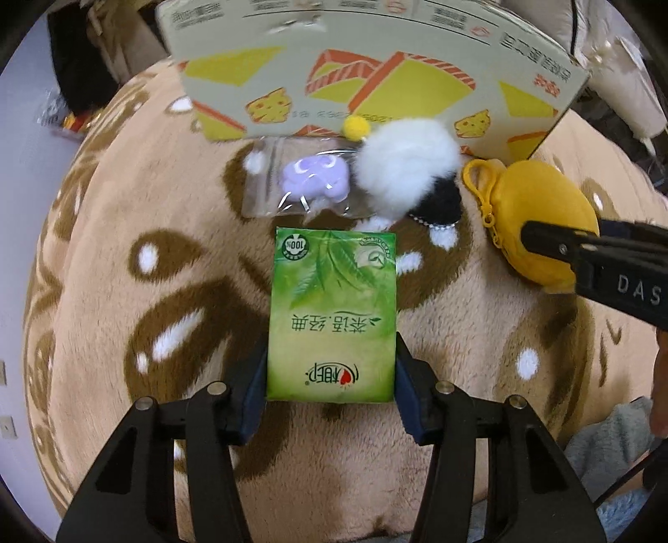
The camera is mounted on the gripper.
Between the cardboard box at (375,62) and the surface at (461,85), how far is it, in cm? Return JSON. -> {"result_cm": 4.9}
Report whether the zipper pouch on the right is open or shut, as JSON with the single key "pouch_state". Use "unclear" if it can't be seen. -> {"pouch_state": "unclear"}
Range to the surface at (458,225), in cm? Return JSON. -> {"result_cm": 14.3}
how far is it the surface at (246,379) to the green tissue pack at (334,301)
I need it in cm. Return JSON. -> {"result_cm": 4.4}
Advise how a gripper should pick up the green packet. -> Close the jaws gently on its left and right sides so the soft packet isn't crushed, then lift it straight up.
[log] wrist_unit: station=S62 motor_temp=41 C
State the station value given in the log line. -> S62
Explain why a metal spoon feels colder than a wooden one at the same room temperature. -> Metal conducts heat away from your hand faster than wood does, so it feels colder.
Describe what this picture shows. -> A two-jawed black gripper reaches over a tan patterned plush blanket toward a green packet, with a printed box, a fluffy white pom-pom, a small purple item in a clear bag and a yellow pouch nearby.
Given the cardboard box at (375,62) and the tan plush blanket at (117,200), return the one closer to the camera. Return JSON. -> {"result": "cardboard box"}
